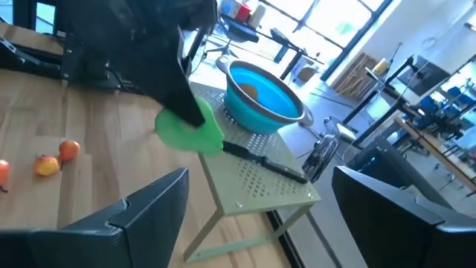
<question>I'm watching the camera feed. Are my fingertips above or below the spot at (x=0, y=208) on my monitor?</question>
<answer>above</answer>
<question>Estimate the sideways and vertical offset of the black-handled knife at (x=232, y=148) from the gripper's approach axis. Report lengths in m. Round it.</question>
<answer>0.03 m left, 0.12 m down</answer>
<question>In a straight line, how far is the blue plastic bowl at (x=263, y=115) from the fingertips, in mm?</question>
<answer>344 mm</answer>
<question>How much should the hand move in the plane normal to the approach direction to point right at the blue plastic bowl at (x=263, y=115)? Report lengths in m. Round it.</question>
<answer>0.03 m right, 0.07 m down</answer>
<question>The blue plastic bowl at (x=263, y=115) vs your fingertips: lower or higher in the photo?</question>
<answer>higher</answer>
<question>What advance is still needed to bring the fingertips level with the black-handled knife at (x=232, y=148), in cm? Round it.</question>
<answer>30 cm</answer>
